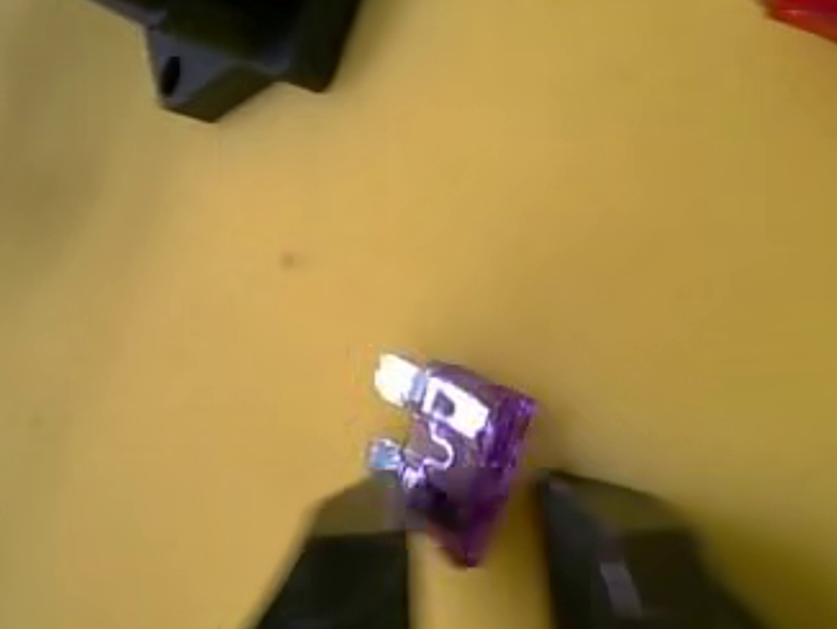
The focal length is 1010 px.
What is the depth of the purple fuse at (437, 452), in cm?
10.3
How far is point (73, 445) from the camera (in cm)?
17.5
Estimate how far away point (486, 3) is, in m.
0.108
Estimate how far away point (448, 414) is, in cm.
10.2
